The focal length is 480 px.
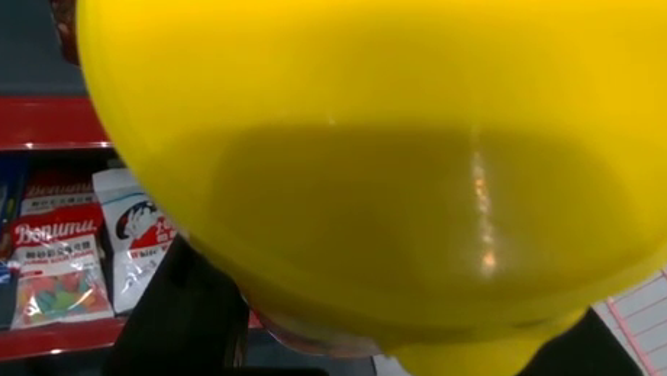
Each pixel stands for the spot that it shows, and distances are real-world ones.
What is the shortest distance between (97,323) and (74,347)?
0.046m

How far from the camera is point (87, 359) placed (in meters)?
0.963

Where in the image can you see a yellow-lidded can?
[421,90]

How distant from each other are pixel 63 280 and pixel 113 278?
0.219 ft

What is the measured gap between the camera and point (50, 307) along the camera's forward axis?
2.104 feet

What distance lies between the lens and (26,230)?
2.186 ft

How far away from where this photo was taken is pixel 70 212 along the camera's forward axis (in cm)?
69.5

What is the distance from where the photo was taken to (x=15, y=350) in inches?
24.69

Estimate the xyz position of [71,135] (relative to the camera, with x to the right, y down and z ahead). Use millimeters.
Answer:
(-201, -40, 351)

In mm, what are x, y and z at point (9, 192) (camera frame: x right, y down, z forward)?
(-505, 7, 709)

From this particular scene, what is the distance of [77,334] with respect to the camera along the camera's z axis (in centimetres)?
65.1

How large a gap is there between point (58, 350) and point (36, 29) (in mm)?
465

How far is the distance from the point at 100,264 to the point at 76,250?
1.58 inches

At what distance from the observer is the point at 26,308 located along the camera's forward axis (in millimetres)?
634

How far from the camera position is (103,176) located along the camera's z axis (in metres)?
0.722
